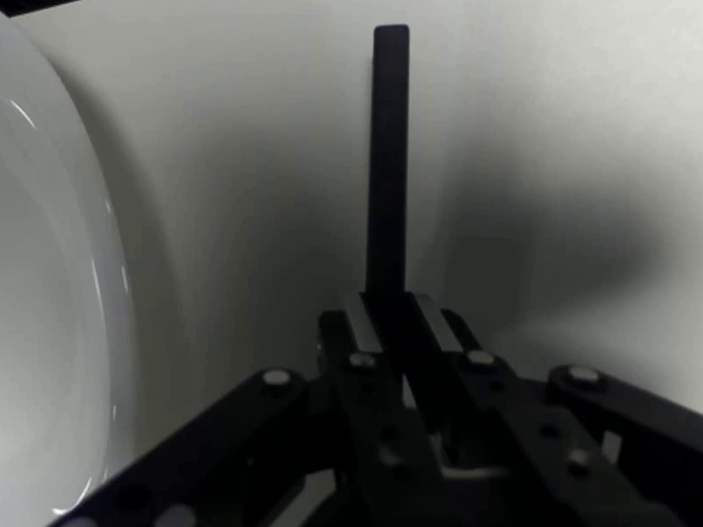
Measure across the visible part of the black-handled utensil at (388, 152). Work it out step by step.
True span ≈ 7.4 cm
Edges: (385, 299), (391, 24)
Span in pixels = √((391 - 385)² + (299 - 24)²) = 275 px
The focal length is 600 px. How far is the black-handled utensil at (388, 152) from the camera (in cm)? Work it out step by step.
Distance from the camera = focal length × true span / span in pixels = 600 × 7.4 / 275 = 16.1 cm
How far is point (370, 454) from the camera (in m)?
0.09
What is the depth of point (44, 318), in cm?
21.6
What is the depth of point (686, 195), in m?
0.15
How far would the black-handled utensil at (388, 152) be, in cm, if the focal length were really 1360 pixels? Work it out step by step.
Distance from the camera = focal length × true span / span in pixels = 1360 × 7.4 / 275 = 36.6 cm
